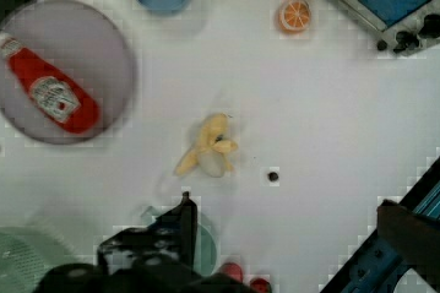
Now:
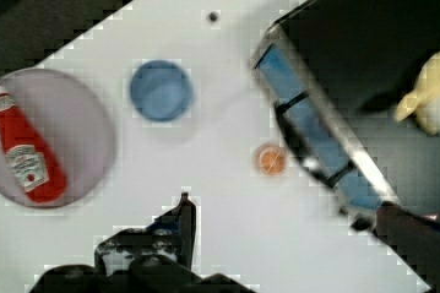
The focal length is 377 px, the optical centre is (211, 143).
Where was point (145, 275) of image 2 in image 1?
on the gripper
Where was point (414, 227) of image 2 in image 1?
on the gripper
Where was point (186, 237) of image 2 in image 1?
on the gripper
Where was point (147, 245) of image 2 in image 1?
on the gripper
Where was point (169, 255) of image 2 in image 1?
on the gripper
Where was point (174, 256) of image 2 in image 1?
on the gripper
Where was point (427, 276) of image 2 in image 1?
on the gripper
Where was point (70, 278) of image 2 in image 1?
on the gripper
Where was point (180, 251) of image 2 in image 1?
on the gripper
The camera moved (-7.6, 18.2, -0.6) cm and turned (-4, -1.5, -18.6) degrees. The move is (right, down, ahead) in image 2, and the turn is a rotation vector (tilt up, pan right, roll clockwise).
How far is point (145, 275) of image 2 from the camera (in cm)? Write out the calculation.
Same point in image 1: it moves with the camera, so can't triangulate
Estimated depth ≈ 9.7 cm
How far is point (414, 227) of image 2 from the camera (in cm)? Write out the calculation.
Same point in image 1: it moves with the camera, so can't triangulate
Estimated depth ≈ 14.2 cm
